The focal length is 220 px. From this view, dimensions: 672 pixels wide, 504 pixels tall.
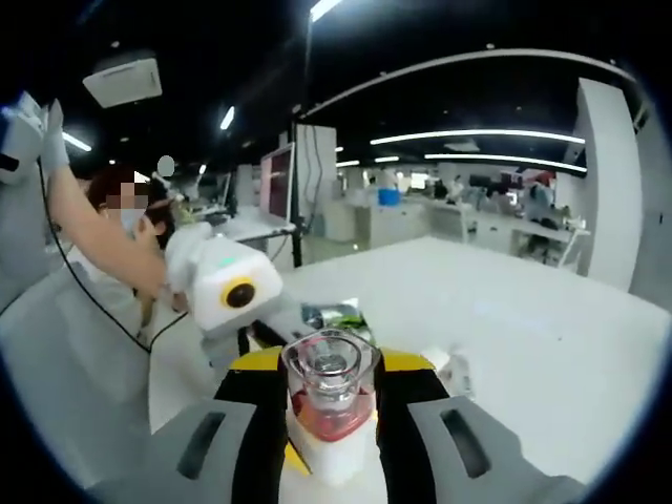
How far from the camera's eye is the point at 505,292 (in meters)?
0.459

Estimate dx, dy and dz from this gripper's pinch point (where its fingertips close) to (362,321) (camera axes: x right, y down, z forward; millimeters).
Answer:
(44, 71, 264)

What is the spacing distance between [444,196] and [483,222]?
2932mm

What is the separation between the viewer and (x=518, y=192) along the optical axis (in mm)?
3280

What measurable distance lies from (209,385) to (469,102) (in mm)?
4495

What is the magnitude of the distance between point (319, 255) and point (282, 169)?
2.722 meters

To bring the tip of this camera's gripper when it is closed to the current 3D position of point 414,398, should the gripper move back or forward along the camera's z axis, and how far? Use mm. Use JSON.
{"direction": "back", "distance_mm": 65}

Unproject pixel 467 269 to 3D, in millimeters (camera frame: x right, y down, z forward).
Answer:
(453, 55, 648)

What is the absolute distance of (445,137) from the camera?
4.286m

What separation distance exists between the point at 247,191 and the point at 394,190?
3323 mm

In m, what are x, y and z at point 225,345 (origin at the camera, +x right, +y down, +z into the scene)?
(-0.087, 0.075, 0.154)

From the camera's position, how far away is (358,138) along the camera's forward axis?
4892 mm

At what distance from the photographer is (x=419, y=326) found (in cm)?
37.5

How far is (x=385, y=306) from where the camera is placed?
0.455 m

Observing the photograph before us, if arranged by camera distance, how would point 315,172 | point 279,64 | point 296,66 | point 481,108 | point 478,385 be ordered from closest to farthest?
1. point 478,385
2. point 296,66
3. point 279,64
4. point 481,108
5. point 315,172

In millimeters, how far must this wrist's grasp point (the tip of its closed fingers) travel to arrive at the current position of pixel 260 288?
72

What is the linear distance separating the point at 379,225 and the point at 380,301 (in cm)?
262.0

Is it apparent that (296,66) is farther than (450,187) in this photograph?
No

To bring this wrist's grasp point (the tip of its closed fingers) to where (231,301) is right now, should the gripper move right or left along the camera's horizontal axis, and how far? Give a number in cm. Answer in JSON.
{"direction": "left", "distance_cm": 8.0}

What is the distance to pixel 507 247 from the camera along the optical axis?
166.8 cm

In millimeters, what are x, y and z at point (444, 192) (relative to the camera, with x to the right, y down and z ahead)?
(2544, -1370, 4474)

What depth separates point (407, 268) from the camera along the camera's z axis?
68.0 cm

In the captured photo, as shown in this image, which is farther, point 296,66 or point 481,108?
point 481,108

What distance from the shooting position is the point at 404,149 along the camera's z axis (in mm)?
4809

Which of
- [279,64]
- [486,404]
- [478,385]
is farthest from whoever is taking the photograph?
[279,64]

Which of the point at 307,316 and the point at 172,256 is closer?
the point at 172,256

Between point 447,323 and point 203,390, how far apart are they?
423mm
